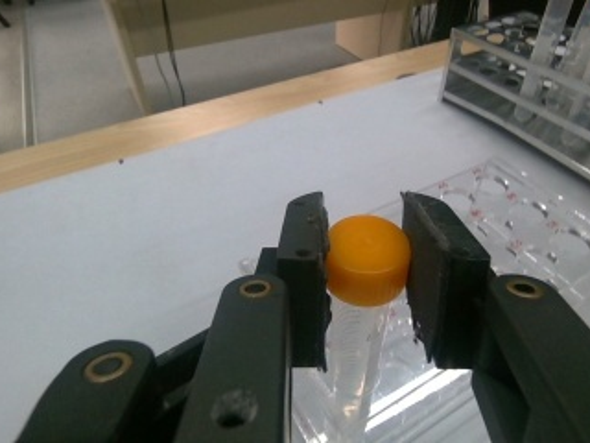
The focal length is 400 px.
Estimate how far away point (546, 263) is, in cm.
17.3
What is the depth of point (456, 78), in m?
0.396
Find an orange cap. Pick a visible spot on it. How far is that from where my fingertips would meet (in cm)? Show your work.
Where the fingertips would meet: at (357, 228), depth: about 11.2 cm
Orange cap: at (367, 263), depth: about 8.4 cm
Ahead = object depth - fingertip depth = 8.4 - 11.2 = -2.8 cm
Right of the fingertips: about 0.0 cm
Down from the fingertips: about 0.7 cm
Straight-line distance = sqrt(ahead^2 + right^2 + down^2) = sqrt((-2.8)^2 + 0.0^2 + 0.7^2) = 2.9 cm
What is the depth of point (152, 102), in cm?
156.8
